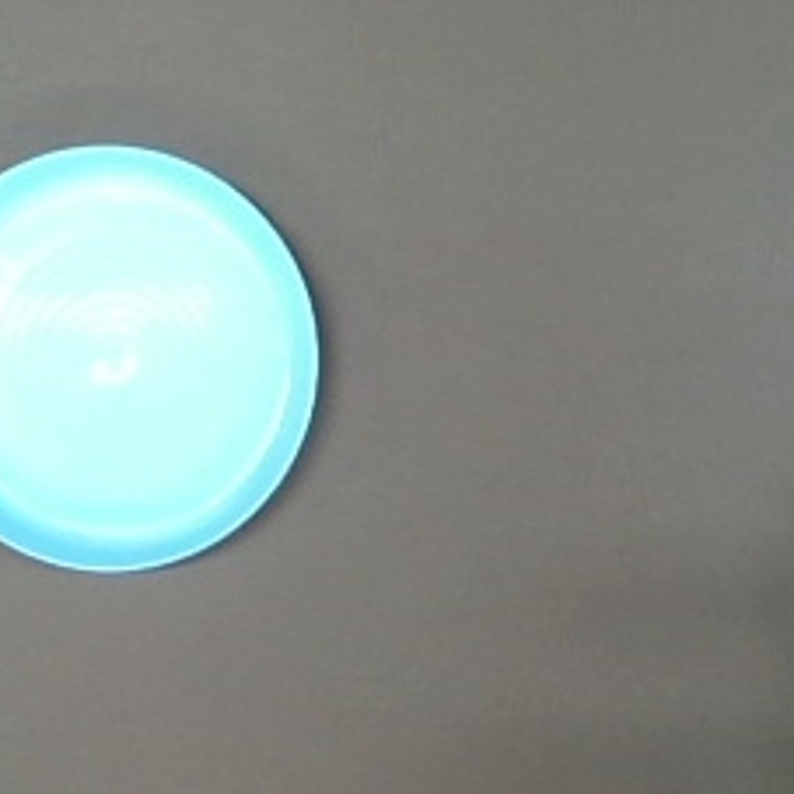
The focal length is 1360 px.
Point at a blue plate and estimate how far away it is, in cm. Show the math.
Location: (110, 358)
Edge pixels: (108, 148), (108, 571)
Size in pixels = 571 − 148 = 423 px
Physical size ≈ 18.6 cm
Depth = focal length × physical size ÷ size in pixels = 1360 × 18.6 ÷ 423 = 59.8 cm
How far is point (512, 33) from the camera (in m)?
0.594
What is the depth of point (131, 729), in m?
0.629
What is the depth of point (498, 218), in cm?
60.2
